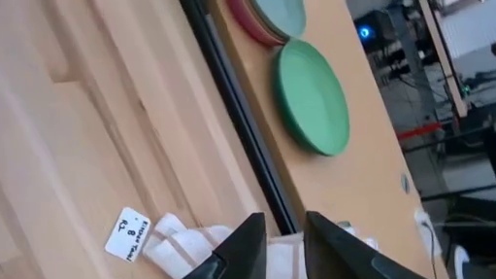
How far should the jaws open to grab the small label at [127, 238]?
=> 1.3 inches.
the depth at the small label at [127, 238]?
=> 12.8 inches.
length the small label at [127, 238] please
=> 1.9 inches.
